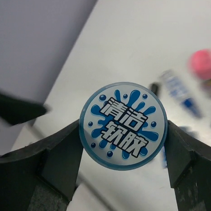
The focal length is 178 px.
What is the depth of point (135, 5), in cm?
58.7
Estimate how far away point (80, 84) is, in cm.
61.4
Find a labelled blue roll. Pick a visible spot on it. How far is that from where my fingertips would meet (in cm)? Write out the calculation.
Where the fingertips would meet: at (123, 123), depth ≈ 14.9 cm
Labelled blue roll: at (123, 126), depth ≈ 12.0 cm
Forward = object depth - fingertip depth = 12.0 - 14.9 = -2.9 cm
Right of the fingertips ≈ 0.1 cm
Down from the fingertips ≈ -0.2 cm
Total distance = √(forward² + right² + down²) = √((-2.9)² + 0.1² + (-0.2)²) = 2.9 cm
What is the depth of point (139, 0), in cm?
58.5
